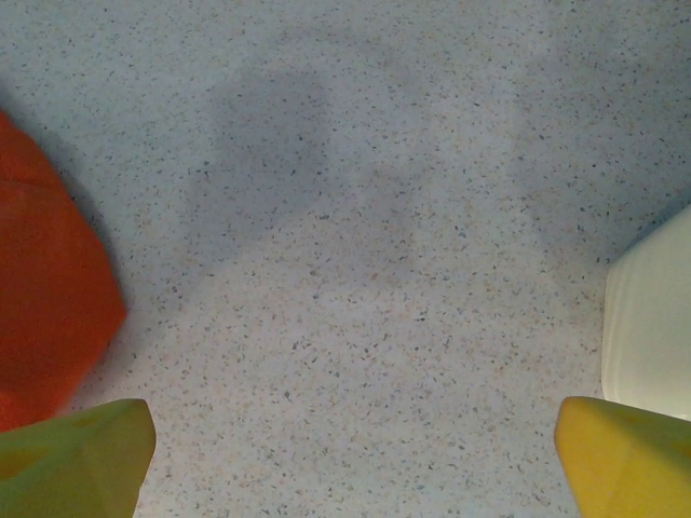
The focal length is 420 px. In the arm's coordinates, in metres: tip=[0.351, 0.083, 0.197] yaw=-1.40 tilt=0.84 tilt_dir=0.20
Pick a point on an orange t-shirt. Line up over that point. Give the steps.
Orange t-shirt: at (50, 313)
Going straight down, the gripper lands at: (364, 428)
Offset right in the image ≈ -0.206 m
Offset up in the image ≈ 0.072 m
Image right, in the arm's axes = (cos(yaw), sin(yaw)) = (cos(-1.40), sin(-1.40)) = (0.170, -0.985)
Image up, in the arm's axes = (-sin(yaw), cos(yaw)) = (0.985, 0.170)
Move = offset right × image right + offset up × image up = -0.206 × (0.170, -0.985) + 0.072 × (0.985, 0.170) = (0.036, 0.215) m
Goal = tip + move = (0.351, 0.083) + (0.036, 0.215) = (0.387, 0.298) m
Distance to move = √(0.036² + 0.215²) = 0.218 m
Lined up to begin with (within 0.02 m)? 0.218 ≥ 0.02, so no
